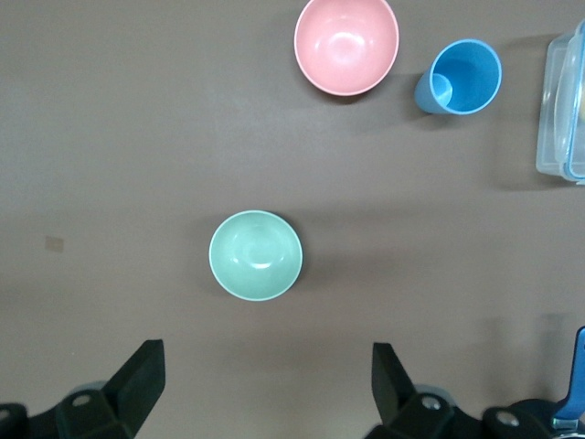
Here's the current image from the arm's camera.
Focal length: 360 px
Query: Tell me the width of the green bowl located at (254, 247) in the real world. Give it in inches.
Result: around 5.4 in
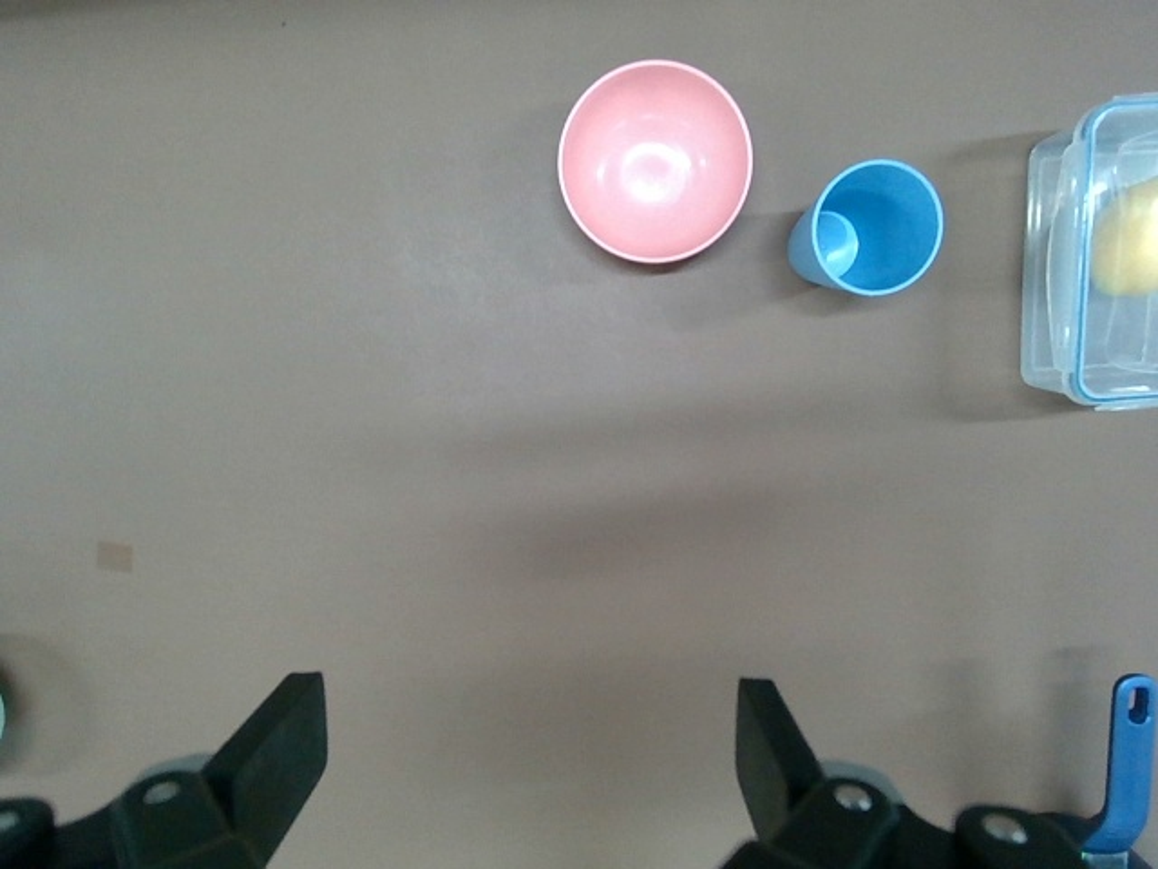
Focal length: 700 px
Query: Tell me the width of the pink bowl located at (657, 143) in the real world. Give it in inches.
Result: around 5.3 in
